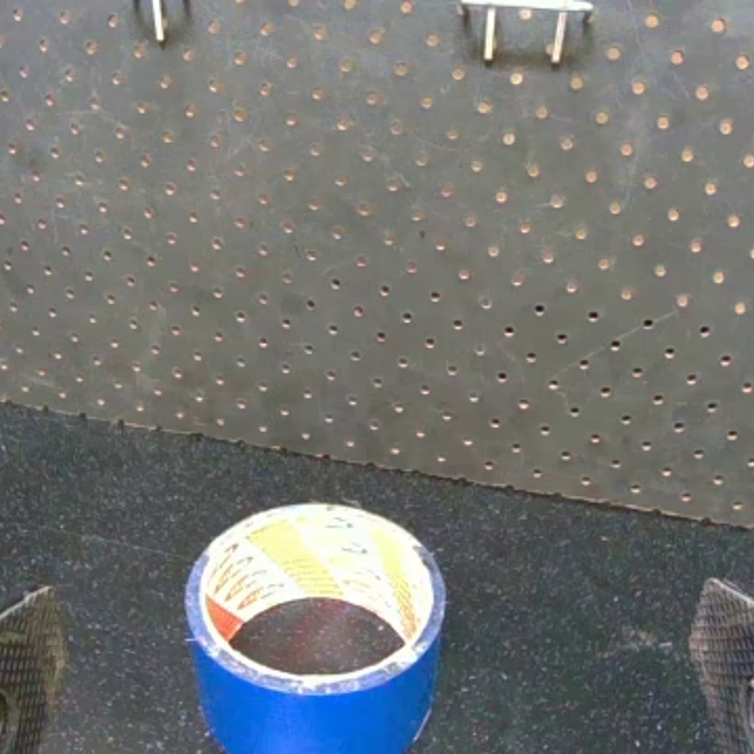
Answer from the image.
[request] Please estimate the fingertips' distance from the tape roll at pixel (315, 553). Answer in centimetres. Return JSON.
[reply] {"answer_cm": 19.2}
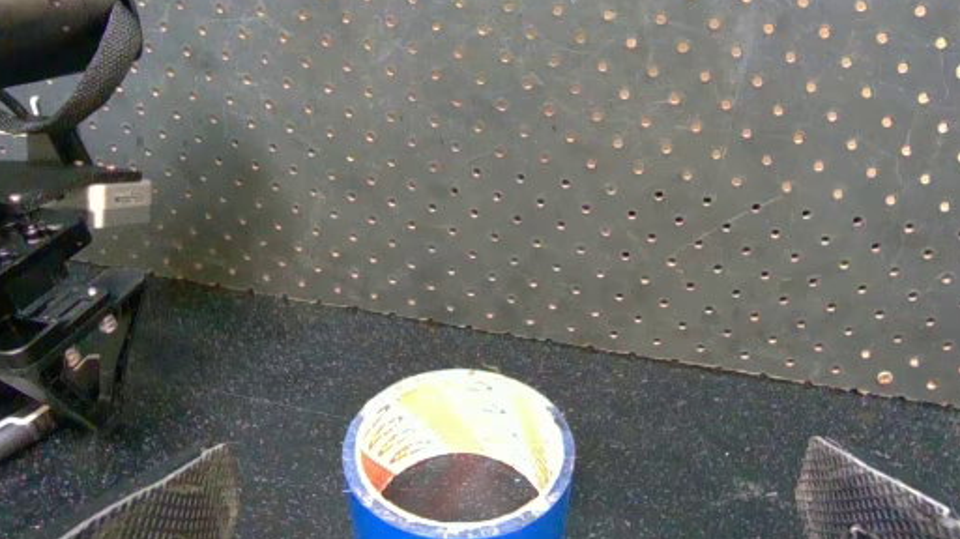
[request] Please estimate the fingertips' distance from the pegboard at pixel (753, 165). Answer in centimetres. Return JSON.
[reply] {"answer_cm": 26.1}
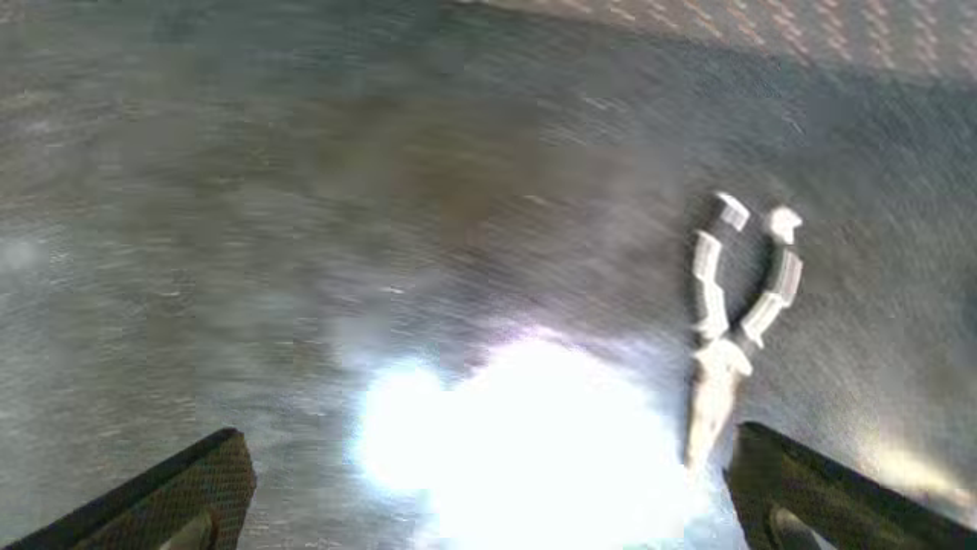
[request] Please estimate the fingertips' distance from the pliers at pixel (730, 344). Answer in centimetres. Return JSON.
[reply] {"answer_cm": 25.7}
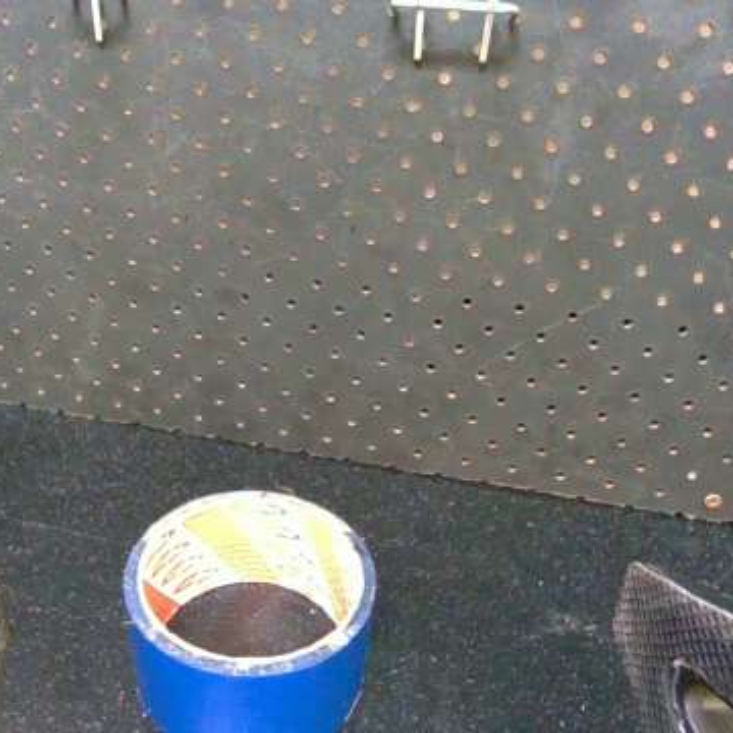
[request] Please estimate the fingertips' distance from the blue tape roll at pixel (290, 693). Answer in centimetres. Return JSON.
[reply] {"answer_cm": 13.9}
